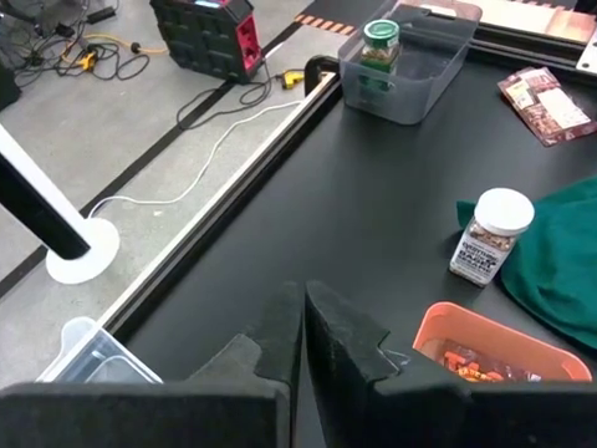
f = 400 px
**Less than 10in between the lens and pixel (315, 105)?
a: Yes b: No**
b

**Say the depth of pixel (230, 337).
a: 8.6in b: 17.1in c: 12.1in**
b

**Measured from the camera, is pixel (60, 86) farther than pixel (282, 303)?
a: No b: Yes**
b

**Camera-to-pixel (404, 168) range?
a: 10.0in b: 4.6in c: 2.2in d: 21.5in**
d

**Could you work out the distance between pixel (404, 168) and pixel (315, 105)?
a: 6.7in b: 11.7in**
a

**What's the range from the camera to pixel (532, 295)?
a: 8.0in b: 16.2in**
b

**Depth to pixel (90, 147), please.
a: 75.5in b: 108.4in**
a

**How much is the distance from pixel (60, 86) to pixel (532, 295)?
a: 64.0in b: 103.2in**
b

